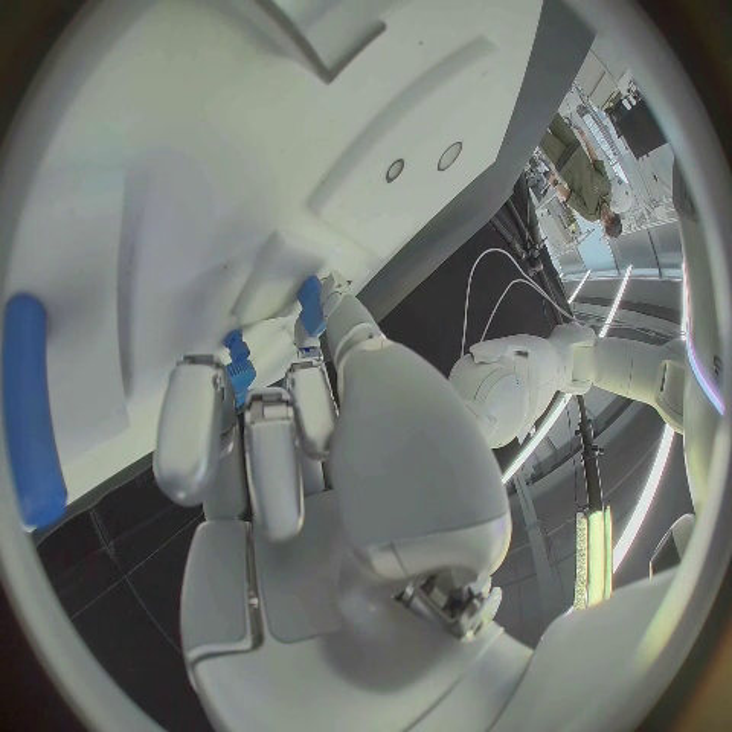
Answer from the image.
Can you estimate how far the point at (x=382, y=144) is from the point at (x=223, y=192), in millimeters? Just the number.
Answer:
64
Can you estimate how far the point at (x=273, y=214) is from the point at (x=209, y=321), in millimeters? Just the number.
Answer:
59
Can you estimate how far the point at (x=418, y=234) is from the point at (x=433, y=144), in millimeters? Just the number.
Answer:
139
Looking at this photo, what's the depth of the point at (x=273, y=214), in millimeters? Just the number.
Answer:
73
Tell me the distance from the viewpoint to the point at (x=209, y=321). Report lengths in millimeters. Just the number.
Answer:
93
How much distance separates the camera from the point at (x=382, y=144), in millimeters? Just the number.
Answer:
67
How far into the scene is the point at (x=223, y=192), counting from the camera, in millimeters? Just the number.
Answer:
49
